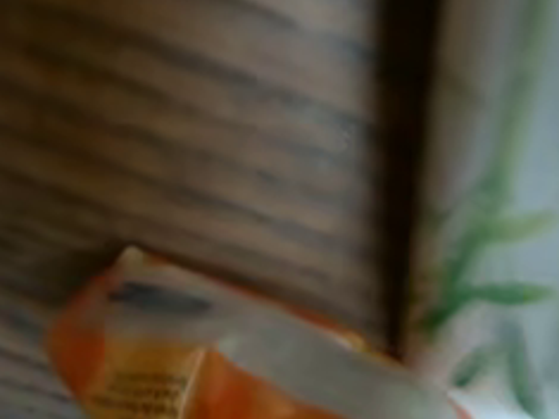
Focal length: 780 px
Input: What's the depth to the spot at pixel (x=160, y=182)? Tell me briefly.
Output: In camera coordinates, the spot at pixel (x=160, y=182) has a depth of 11.0 cm.
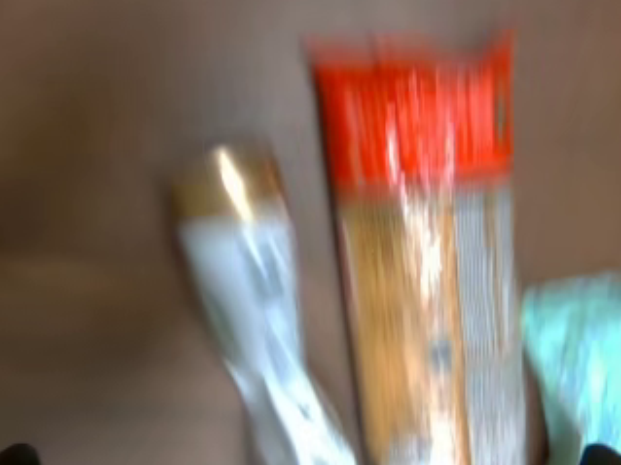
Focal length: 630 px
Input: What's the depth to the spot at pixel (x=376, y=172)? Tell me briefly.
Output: In camera coordinates, the spot at pixel (x=376, y=172) has a depth of 27.4 cm.
